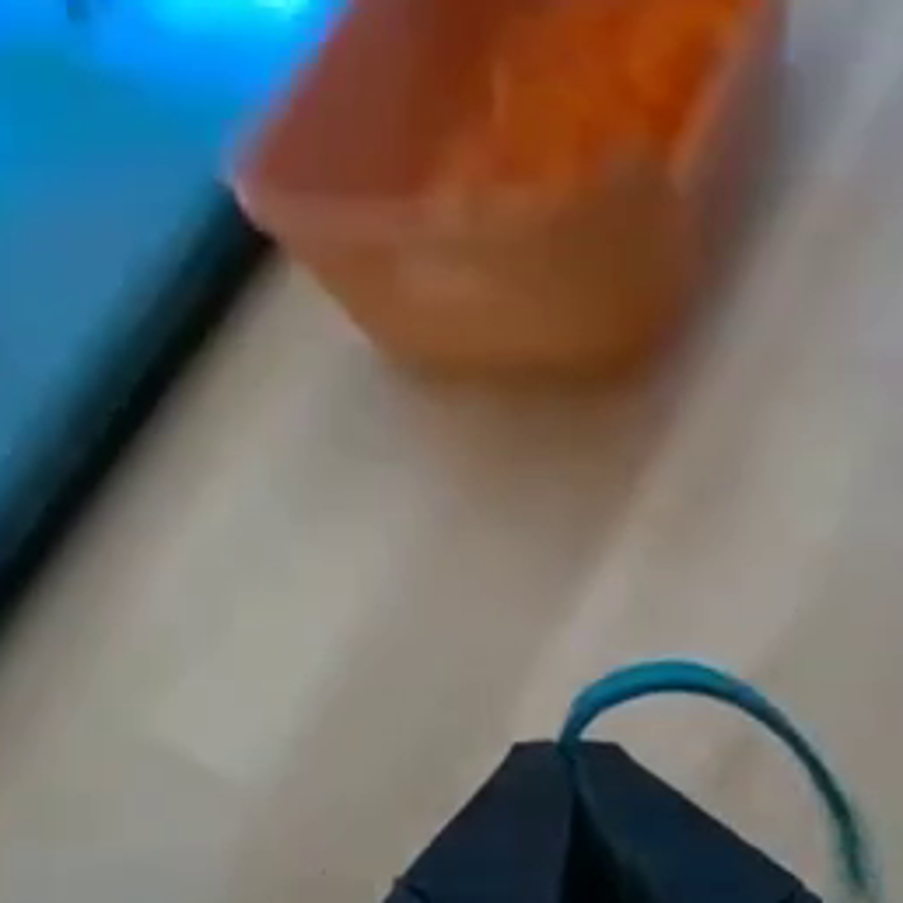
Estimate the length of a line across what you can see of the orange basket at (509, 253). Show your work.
Physical span ≈ 12.1 cm
Edge pixels: (239, 166), (754, 166)
Span in the image = 754 - 239 = 515 px
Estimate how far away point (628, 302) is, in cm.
24.2
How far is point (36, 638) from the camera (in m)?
0.27
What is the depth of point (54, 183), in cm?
211.1
